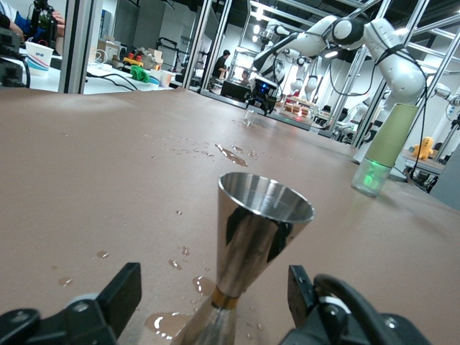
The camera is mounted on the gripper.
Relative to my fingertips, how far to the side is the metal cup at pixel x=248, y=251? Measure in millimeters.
18 mm right
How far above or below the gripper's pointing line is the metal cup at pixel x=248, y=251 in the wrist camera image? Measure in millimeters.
32 mm up
